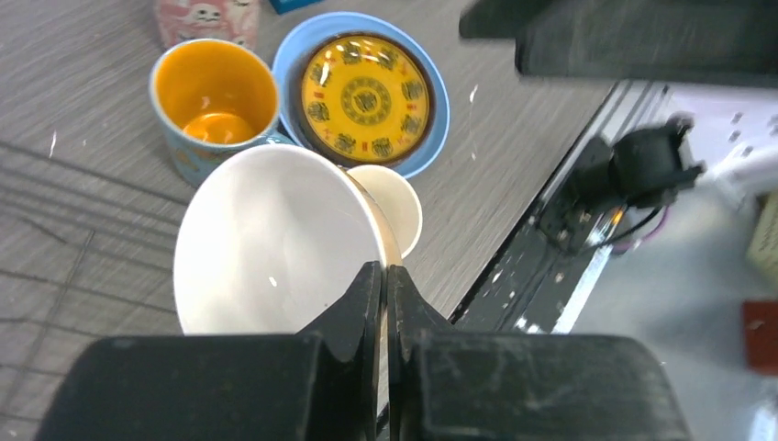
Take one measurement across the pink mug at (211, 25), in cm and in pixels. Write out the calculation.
True size: about 8.1 cm
Endpoints: (159, 25), (257, 25)
Size in pixels = 257 - 159 = 98 px
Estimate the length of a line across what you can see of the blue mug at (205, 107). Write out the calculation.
True size: about 8.5 cm
Endpoints: (161, 126), (273, 80)
Size in pixels = sqrt((273 - 161)^2 + (126 - 80)^2) = 121 px
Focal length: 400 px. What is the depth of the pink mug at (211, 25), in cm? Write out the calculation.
Depth = focal length * true size / size in pixels = 400 * 8.1 / 98 = 33.1 cm
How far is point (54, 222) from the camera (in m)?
0.320
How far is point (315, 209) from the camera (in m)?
0.180
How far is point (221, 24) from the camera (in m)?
0.320
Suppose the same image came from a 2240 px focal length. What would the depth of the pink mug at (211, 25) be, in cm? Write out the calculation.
Depth = focal length * true size / size in pixels = 2240 * 8.1 / 98 = 185.1 cm
